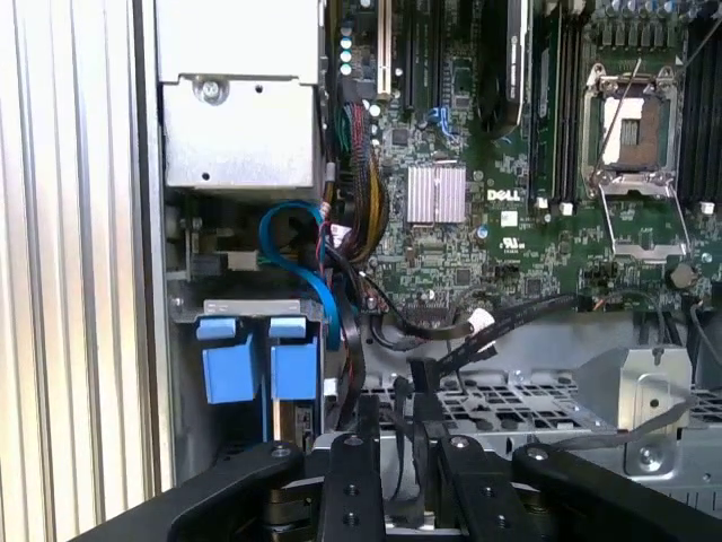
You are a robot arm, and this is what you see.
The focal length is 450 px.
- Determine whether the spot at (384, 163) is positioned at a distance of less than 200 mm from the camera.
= No.
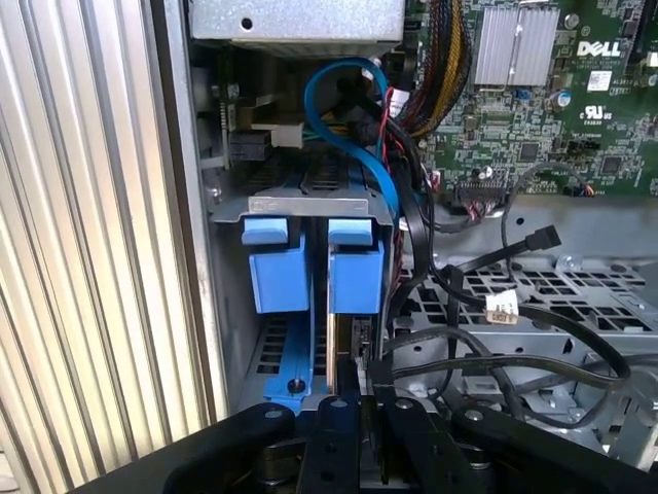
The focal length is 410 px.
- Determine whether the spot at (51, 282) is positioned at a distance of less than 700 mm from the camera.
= Yes.
